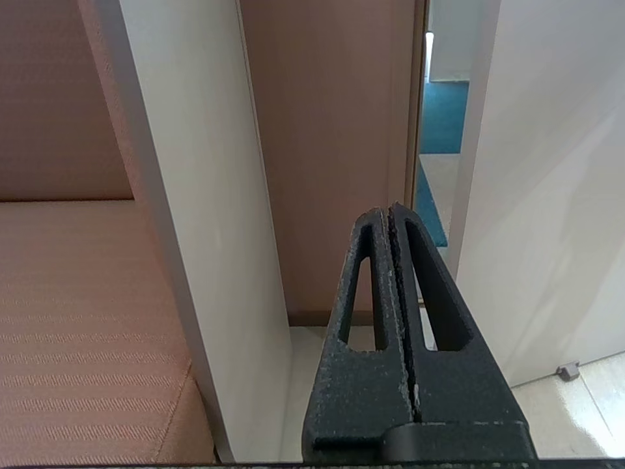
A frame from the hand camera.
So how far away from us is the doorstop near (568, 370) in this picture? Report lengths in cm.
Roughly 86.0 cm.

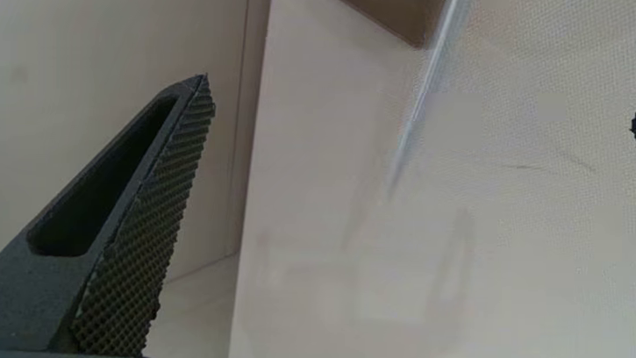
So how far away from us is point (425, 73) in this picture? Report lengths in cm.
Roughly 26.0 cm.

